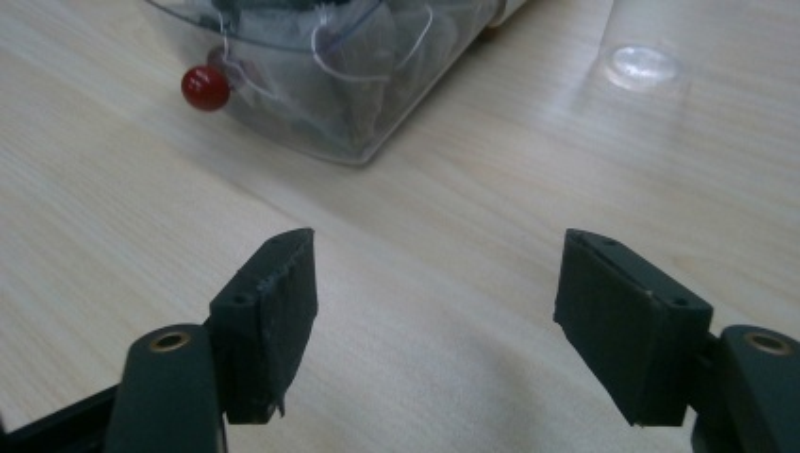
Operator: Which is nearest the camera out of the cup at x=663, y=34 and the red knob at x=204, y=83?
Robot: the red knob
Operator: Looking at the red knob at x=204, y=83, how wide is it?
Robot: 1.7 centimeters
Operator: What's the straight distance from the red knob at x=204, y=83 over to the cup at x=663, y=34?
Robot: 20.2 centimeters
